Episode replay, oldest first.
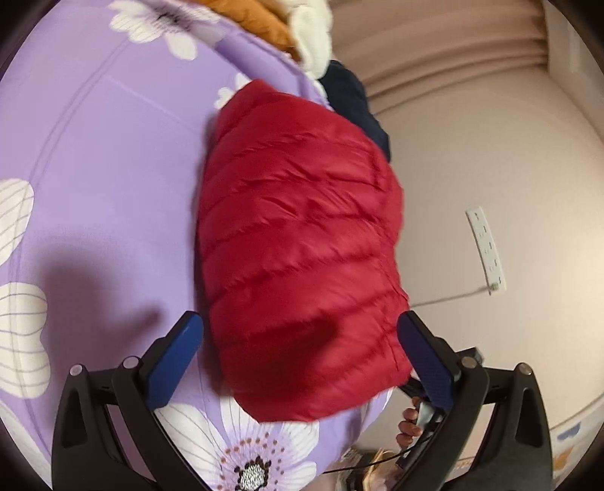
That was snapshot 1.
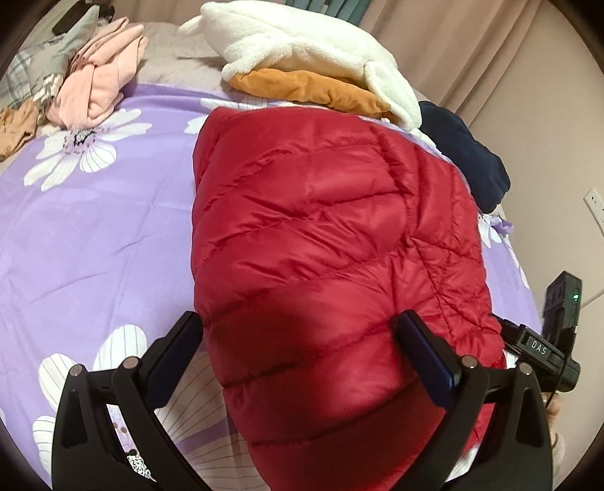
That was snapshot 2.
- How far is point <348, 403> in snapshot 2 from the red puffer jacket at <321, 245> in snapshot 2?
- 7.0 centimetres.
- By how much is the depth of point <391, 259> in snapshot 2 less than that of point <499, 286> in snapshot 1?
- 62.0 centimetres.
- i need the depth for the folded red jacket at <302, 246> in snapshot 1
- 15.0 centimetres.
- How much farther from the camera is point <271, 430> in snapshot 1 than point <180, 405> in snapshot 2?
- 5.1 centimetres.
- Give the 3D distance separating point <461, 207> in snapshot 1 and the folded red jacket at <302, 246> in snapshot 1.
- 111.3 centimetres.
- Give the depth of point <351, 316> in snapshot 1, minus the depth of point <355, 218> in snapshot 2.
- 3.6 centimetres.
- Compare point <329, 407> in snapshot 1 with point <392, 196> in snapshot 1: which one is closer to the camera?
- Point <329, 407> in snapshot 1.
